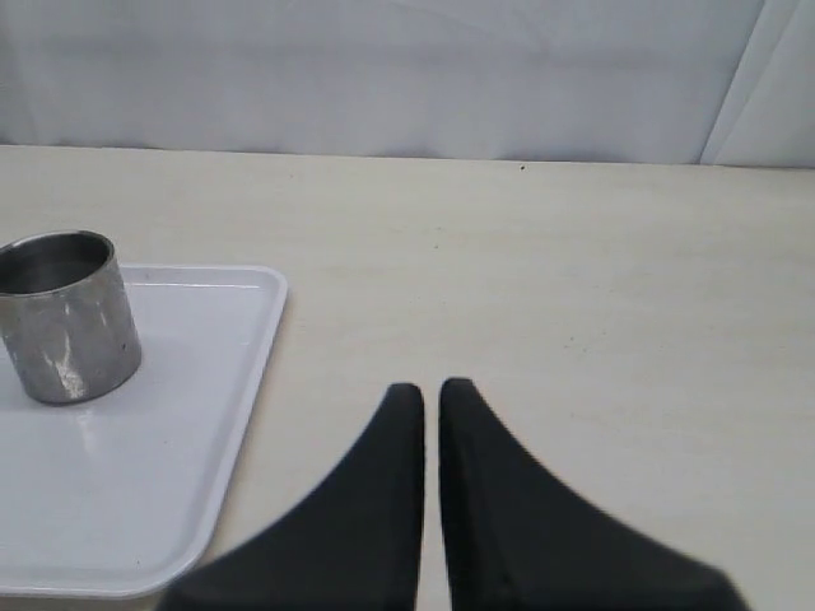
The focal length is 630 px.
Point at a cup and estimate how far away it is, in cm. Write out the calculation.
Location: (66, 318)
Opposite edges: (42, 235), (86, 398)
Size in the image = √((86 − 42)² + (398 − 235)²) = 169 px
Physical size ≈ 10.4 cm
Depth = focal length × physical size / size in the image = 630 × 10.4 / 169 = 38.8 cm
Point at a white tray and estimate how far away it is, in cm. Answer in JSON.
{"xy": [115, 480], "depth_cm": 33.2}
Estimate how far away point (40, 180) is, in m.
0.616
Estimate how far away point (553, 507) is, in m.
0.072
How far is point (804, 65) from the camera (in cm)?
63.6
